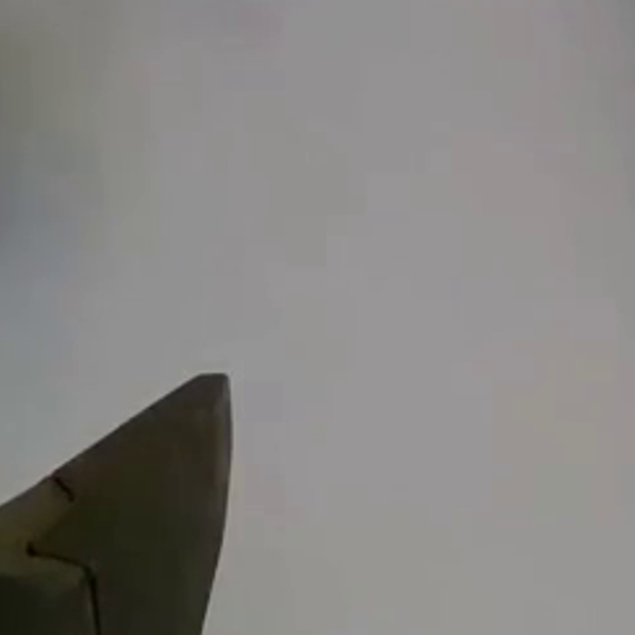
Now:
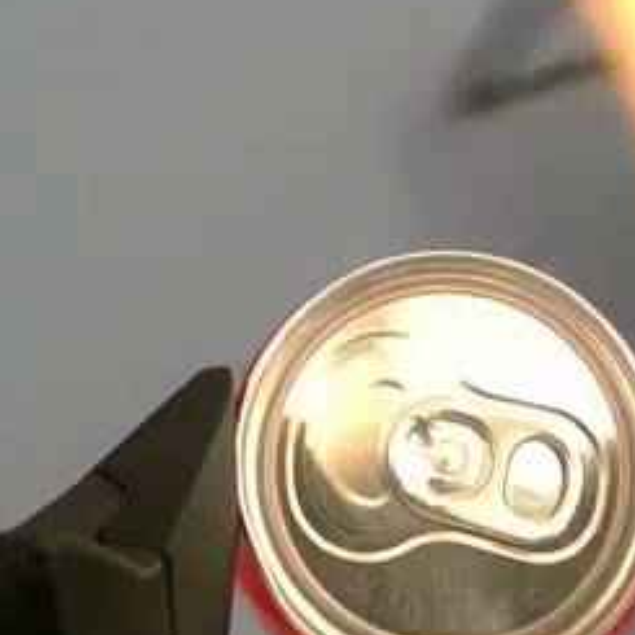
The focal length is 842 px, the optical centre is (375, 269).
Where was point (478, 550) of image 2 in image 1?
out of view
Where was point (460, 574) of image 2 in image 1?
out of view
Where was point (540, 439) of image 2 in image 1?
out of view
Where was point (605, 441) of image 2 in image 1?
moved
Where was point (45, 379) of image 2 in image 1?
[231, 169]
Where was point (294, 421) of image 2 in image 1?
moved
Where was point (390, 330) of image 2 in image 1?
out of view
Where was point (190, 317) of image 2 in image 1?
[393, 95]
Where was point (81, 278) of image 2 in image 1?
[262, 53]
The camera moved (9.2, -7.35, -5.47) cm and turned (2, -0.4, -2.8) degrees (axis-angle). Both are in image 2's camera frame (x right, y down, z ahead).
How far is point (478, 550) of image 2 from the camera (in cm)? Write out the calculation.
Same point in image 1: out of view, so can't triangulate
Depth ≈ 9.6 cm
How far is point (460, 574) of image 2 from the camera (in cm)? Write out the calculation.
Same point in image 1: out of view, so can't triangulate
Depth ≈ 9.6 cm
